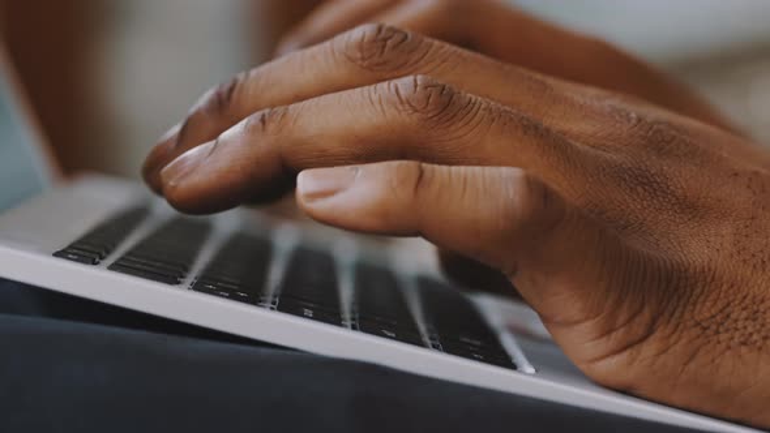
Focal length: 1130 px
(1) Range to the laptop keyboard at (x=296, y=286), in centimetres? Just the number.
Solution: 26.5
